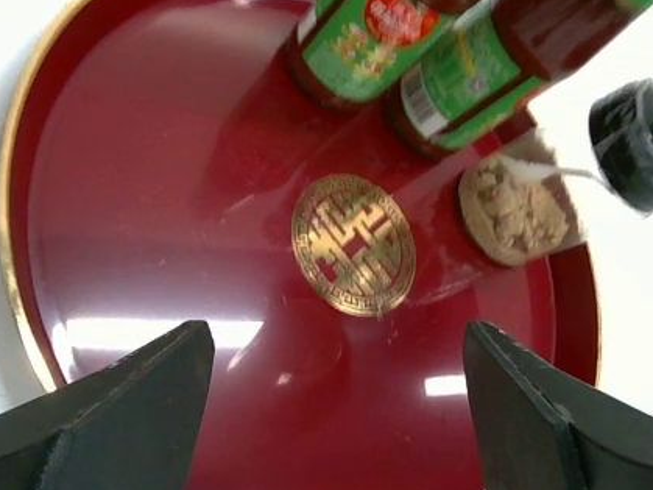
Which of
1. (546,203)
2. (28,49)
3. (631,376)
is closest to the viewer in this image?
(28,49)

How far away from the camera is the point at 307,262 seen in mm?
273

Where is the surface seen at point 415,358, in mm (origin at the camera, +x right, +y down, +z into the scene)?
(42, 54, 286)

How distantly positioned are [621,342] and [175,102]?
306 millimetres

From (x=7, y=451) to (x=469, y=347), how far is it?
9.8 centimetres

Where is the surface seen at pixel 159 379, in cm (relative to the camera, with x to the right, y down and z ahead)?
(-3.1, 2.5, 11.3)

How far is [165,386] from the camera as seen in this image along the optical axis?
11.7cm

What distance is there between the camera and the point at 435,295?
1.002 ft

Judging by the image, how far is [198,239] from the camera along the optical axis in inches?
9.87

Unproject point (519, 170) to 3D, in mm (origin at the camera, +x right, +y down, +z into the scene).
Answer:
(100, -38, 311)

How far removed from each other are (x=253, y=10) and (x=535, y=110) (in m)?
0.207

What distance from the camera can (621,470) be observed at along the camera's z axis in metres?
0.059

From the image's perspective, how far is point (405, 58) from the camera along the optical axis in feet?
0.889

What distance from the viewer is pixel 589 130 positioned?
0.890 ft

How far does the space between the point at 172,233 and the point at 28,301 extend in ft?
0.208

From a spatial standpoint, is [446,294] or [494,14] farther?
[446,294]

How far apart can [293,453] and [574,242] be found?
183mm

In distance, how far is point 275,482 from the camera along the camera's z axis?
23.2cm

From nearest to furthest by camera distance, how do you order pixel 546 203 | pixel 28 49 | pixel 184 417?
pixel 184 417 < pixel 28 49 < pixel 546 203

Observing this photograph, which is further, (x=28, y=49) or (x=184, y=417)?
(x=28, y=49)

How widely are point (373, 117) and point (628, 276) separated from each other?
0.221 meters

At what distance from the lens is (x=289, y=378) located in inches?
9.86
